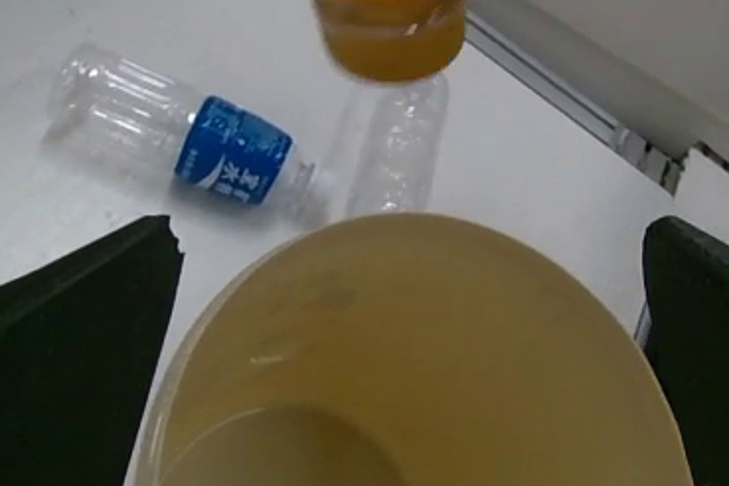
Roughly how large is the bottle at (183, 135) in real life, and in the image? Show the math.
Physical size ≈ 20.3 cm
Opposite edges: (56, 85), (307, 185)
Size in pixels = sqrt((307 - 56)^2 + (185 - 85)^2) = 270 px
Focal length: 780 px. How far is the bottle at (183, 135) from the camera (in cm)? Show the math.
Distance = focal length * physical size / size in pixels = 780 * 20.3 / 270 = 58.6 cm
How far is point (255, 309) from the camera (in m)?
0.369
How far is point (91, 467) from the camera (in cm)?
11.3
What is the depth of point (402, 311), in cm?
43.0
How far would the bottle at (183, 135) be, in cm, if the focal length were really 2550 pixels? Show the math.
Distance = focal length * physical size / size in pixels = 2550 * 20.3 / 270 = 191.7 cm
